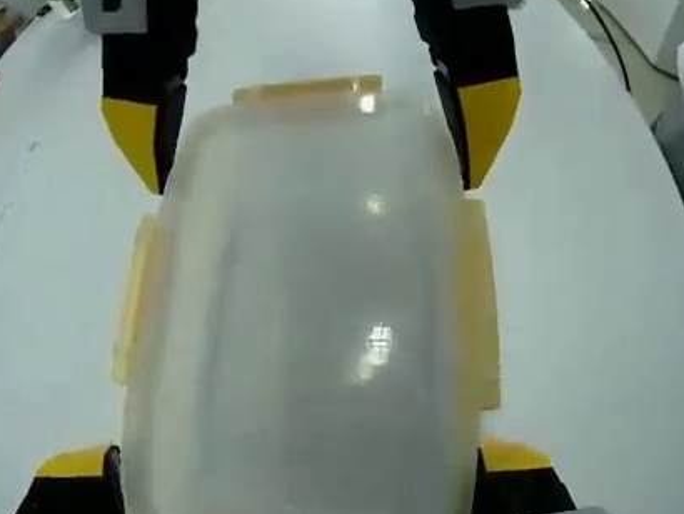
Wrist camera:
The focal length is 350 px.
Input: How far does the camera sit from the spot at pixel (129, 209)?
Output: Approximately 0.209 m.
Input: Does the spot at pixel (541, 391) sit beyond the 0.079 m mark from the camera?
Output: Yes.
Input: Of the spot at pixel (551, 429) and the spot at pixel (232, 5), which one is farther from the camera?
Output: The spot at pixel (232, 5).
